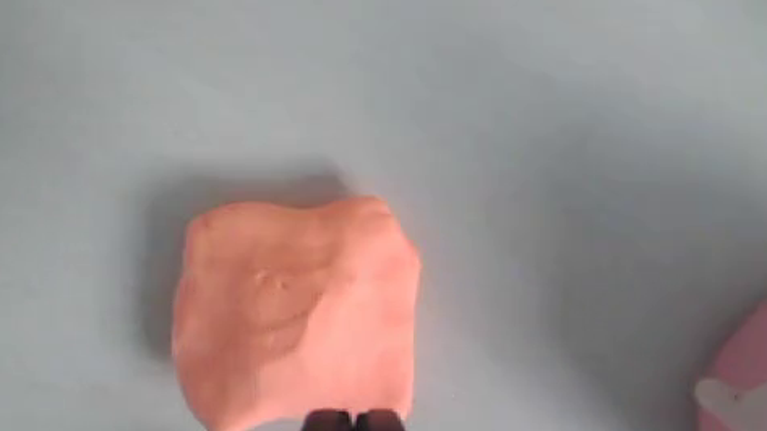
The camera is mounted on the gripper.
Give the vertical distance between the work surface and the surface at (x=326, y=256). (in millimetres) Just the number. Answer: 16
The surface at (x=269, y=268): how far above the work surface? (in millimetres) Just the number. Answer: 15
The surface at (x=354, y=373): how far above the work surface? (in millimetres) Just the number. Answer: 16
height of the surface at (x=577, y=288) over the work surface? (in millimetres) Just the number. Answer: 0
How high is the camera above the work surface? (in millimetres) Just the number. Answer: 170
